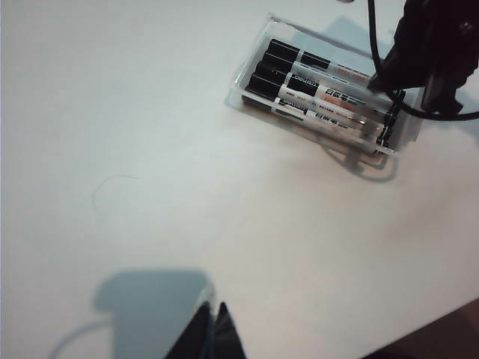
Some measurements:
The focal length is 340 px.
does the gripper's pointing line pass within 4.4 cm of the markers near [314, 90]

no

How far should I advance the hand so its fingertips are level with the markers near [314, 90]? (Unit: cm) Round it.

About 26 cm.

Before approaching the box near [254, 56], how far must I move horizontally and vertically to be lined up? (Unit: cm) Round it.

Move 2 cm to the right and 2 cm up to align with the box near [254, 56].

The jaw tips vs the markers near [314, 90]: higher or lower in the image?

In the image, the jaw tips appear lower than the markers near [314, 90].

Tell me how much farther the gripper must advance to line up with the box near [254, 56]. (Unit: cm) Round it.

Roughly 29 cm ahead of the tips.

